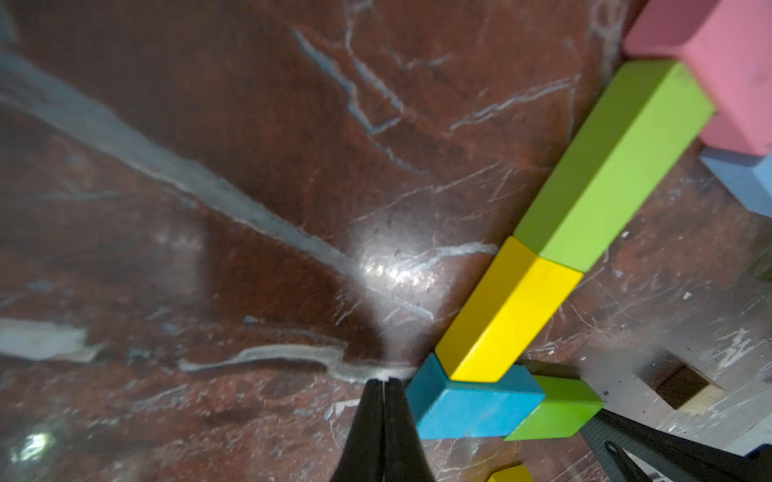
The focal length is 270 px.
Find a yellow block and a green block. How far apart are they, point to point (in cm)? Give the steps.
Yellow block: pixel (518, 295), depth ≈ 8.3 cm
Green block: pixel (652, 111), depth ≈ 6.4 cm
Difference in the image plane ≈ 5.0 cm
Depth difference = 8.3 − 6.4 = 1.9 cm
Straight-line distance = √(difference in the image plane² + depth difference²) = √(5.0² + 1.9²) = 5.3 cm
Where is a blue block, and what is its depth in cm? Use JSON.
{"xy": [456, 409], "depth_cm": 10.1}
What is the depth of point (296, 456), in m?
0.114
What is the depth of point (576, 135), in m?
0.076
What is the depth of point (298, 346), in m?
0.085
